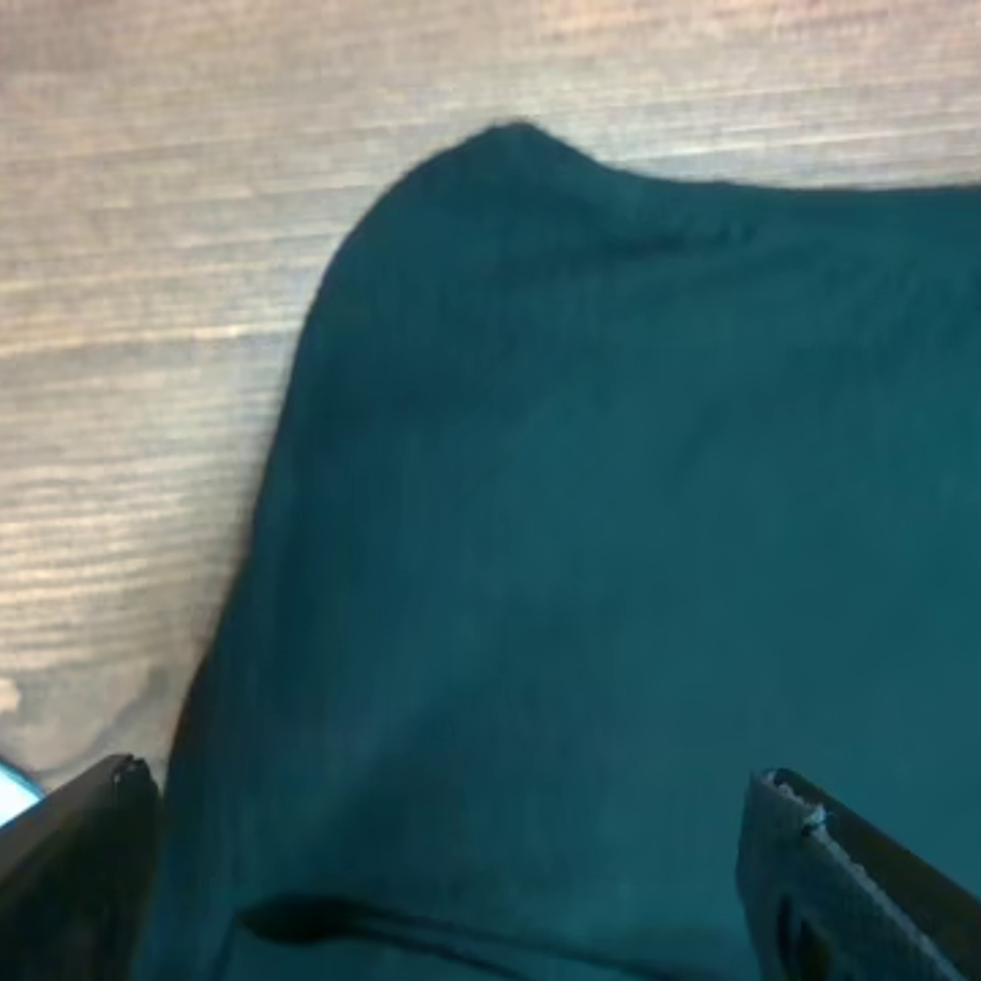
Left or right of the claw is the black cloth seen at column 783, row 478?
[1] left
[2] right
[2] right
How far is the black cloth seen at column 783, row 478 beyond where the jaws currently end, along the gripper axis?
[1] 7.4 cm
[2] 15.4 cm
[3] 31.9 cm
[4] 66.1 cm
[2] 15.4 cm
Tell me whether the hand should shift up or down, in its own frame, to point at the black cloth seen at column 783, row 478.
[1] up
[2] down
[2] down
